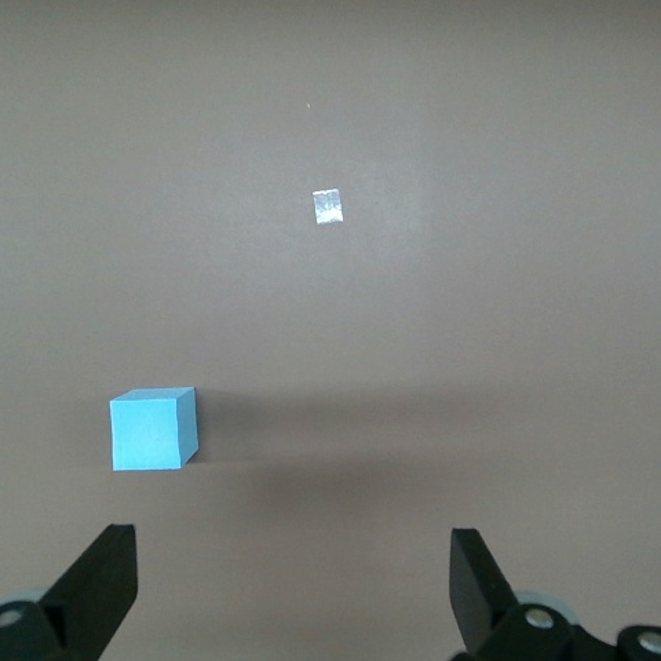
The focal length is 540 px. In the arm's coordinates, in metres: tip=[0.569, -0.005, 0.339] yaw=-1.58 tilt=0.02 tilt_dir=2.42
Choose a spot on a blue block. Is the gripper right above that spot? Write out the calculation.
Blue block: pixel (154, 437)
Spot straight below the gripper: (324, 364)
Error right in the image ≈ -0.140 m
Error up in the image ≈ -0.048 m
Image right, in the arm's axes = (cos(yaw), sin(yaw)) = (cos(-1.58), sin(-1.58)) = (-0.009, -1.000)
Image up, in the arm's axes = (-sin(yaw), cos(yaw)) = (1.000, -0.009)
Move = error right · image right + error up · image up = -0.140 · (-0.009, -1.000) + (-0.048) · (1.000, -0.009) = (-0.047, 0.140) m
New position = tip + move = (0.569, -0.005) + (-0.047, 0.140) = (0.522, 0.135) m
Length of the move = √((-0.047)² + 0.140²) = 0.148 m
Lined up (within 0.02 m)? 0.148 ≥ 0.02, so no
